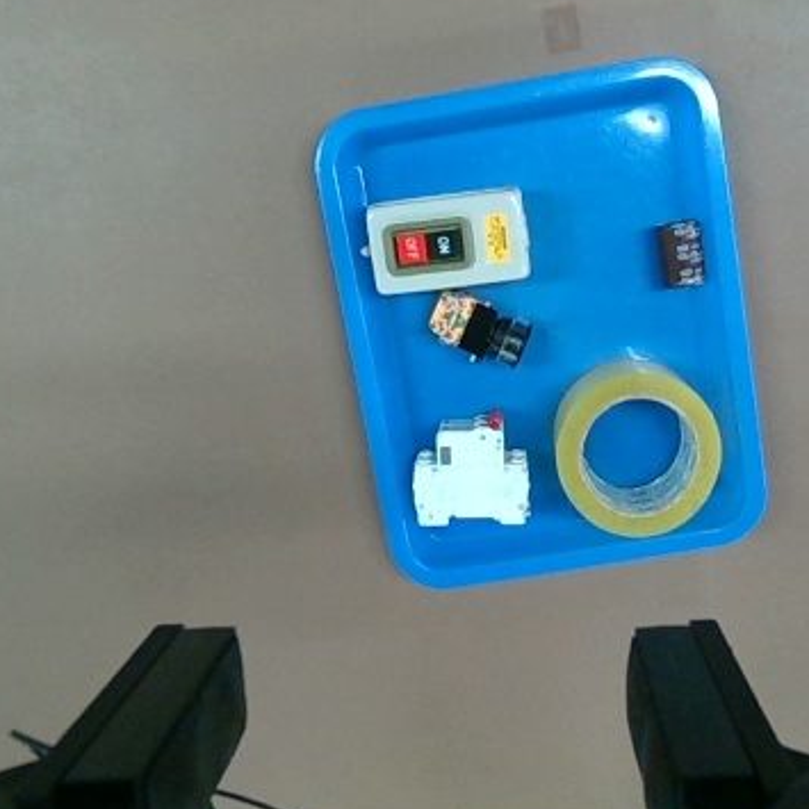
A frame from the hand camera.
Ignoring the half of the frame that the tape is in, which half remains to look at, left or right? -> Left.
If I add a logo on one half, which half makes it overlap the tape, right or left? -> Right.
Which is less likely to get stuck when fed through a small hole, the blue tray at (x=609, y=151) or the tape? -> The tape.
Which should you avoid if you want the larger object, the tape or the blue tray at (x=609, y=151)? -> The tape.
